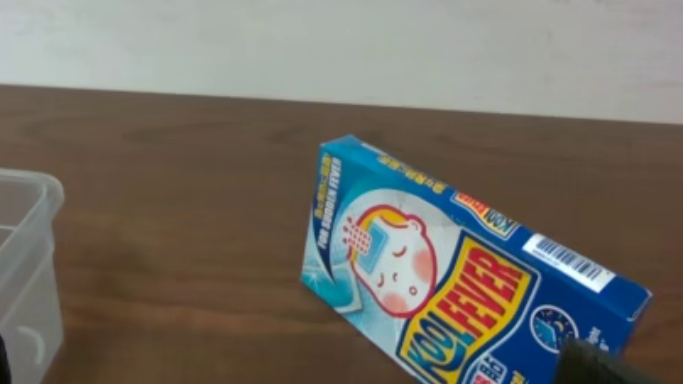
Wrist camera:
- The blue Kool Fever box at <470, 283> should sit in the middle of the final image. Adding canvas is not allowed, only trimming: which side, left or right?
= left
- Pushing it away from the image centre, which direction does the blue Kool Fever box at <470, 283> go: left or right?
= right
